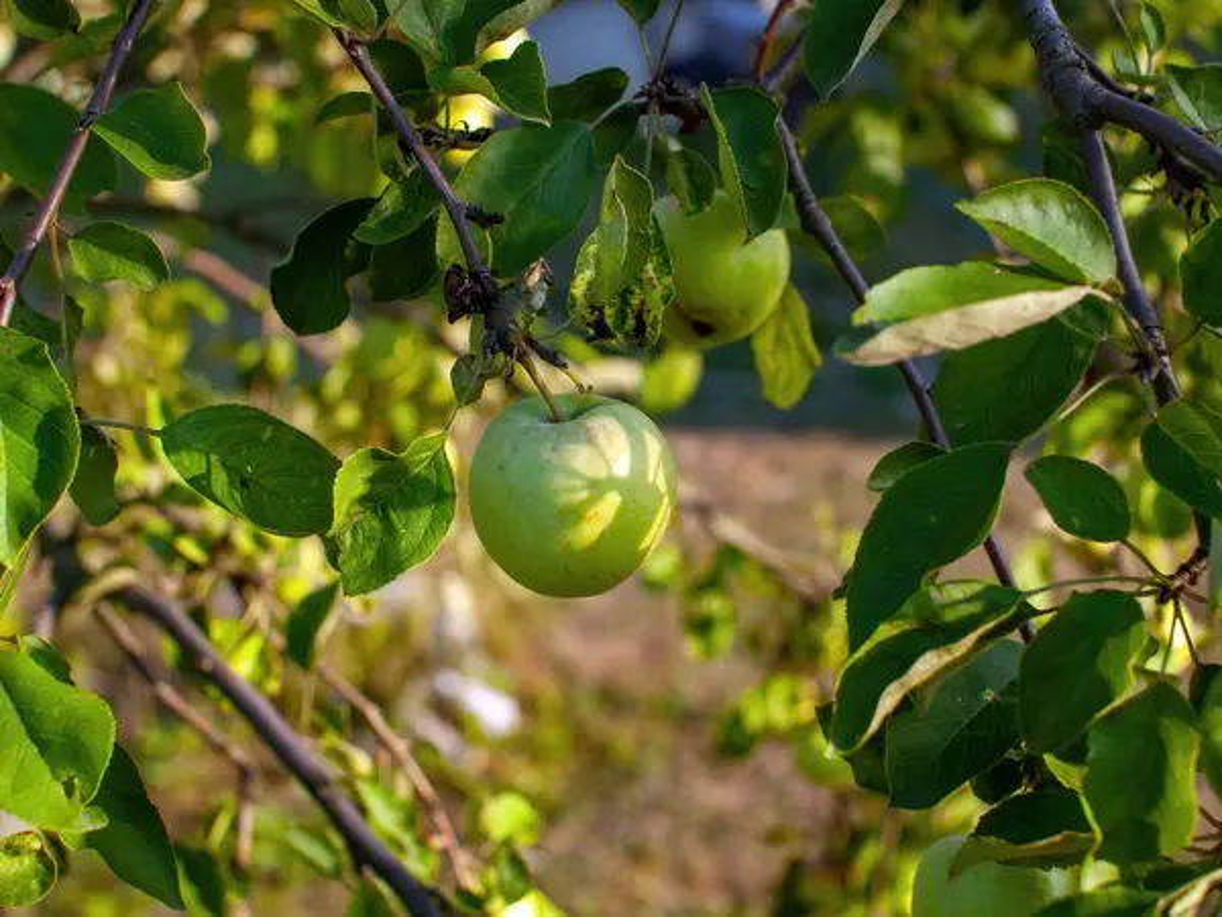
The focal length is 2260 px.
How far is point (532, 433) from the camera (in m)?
0.733
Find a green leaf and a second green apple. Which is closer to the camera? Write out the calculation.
Green leaf: pixel (954, 310), depth ≈ 57.8 cm
Second green apple: pixel (719, 272), depth ≈ 84.3 cm
Depths: 57.8 < 84.3
Answer: green leaf
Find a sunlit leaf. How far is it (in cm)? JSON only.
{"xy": [255, 467], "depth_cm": 70.4}
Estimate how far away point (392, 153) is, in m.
0.766
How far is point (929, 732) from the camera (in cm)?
68.6
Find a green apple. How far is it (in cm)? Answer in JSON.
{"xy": [571, 494], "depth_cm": 72.4}
